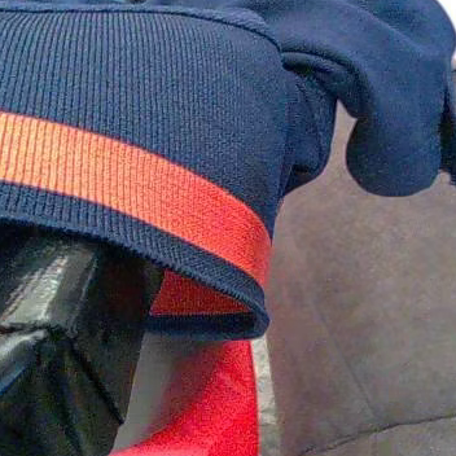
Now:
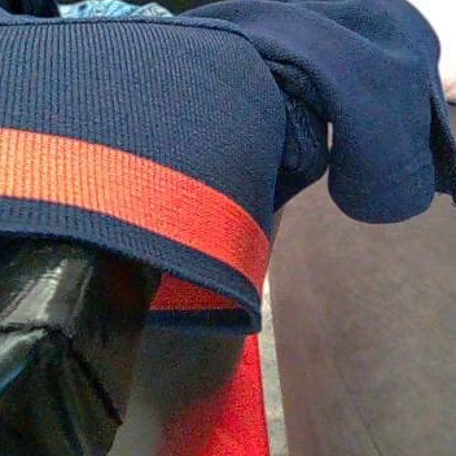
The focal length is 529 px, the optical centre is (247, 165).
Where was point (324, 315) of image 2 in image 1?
[308, 263]
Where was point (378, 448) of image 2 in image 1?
[360, 379]
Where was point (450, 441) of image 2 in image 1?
[425, 370]
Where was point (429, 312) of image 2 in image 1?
[407, 258]
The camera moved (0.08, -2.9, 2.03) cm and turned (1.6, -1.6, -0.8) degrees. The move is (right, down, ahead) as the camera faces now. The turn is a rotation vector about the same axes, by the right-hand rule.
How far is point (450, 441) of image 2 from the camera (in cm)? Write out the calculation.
Same point in image 1: (425, 370)
Lens distortion: small
With the camera's turn undone = (425, 370) rotated by (-1.6, 1.6, 0.8) degrees = (441, 392)
Shift in y = 392 - 441 = -49 px
Pixels from centre = 392 - 165 = 227 px
Depth = (focal length * move down - pixels from centre * move ahead) / shift = (529 * (-2.9) - 227 * 2.03) / (-49) = (-1534.1 - 460.81) / (-49) = -1994.91 / (-49) = 40.7 cm
